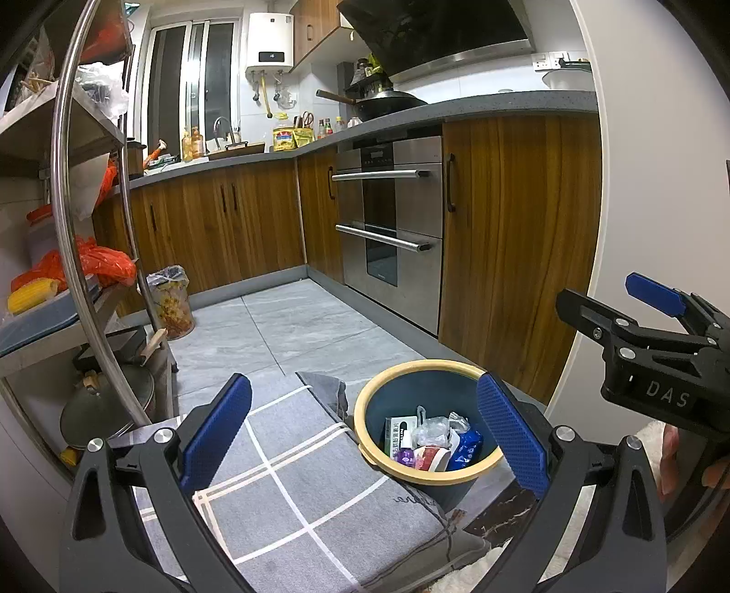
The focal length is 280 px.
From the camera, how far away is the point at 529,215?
0.496 meters

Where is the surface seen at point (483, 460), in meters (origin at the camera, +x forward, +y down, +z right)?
(0.306, 0.217, 0.163)

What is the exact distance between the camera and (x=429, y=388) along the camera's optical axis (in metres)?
0.526

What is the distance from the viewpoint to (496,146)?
1.651ft

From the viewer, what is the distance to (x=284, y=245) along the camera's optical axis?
1.597m

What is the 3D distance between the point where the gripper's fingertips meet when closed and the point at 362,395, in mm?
340

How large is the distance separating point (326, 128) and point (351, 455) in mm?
1912

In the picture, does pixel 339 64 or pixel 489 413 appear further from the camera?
pixel 339 64

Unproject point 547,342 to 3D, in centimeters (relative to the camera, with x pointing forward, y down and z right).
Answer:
(53.0, 9.7, 41.8)

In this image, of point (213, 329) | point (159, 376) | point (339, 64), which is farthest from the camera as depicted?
point (339, 64)

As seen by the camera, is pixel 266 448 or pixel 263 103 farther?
pixel 263 103

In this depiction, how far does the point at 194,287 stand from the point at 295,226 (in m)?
0.690

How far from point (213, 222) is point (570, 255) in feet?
5.006

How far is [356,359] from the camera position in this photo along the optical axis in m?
0.980

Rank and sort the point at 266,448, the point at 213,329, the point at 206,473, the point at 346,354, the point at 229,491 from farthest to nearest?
the point at 213,329 → the point at 346,354 → the point at 266,448 → the point at 229,491 → the point at 206,473

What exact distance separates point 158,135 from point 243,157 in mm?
1029

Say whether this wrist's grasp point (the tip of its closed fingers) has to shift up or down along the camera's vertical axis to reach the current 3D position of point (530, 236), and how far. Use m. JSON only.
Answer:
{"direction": "up", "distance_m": 0.167}

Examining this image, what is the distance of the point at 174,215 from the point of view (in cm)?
117.6

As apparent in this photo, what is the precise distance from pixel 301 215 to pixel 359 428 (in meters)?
1.431

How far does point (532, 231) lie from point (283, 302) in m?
1.241

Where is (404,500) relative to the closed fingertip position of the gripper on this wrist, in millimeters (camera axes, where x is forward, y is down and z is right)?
(162, 224, 54)

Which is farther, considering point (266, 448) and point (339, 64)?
point (339, 64)

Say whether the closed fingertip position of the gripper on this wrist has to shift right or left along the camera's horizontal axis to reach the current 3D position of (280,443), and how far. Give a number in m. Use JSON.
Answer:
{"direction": "left", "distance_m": 0.130}

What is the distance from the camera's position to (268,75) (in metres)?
1.548

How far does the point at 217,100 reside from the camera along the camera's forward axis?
5.129ft

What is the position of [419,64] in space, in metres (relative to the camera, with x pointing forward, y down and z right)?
(1.063, -1.231, 0.299)

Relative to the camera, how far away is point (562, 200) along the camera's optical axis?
419mm
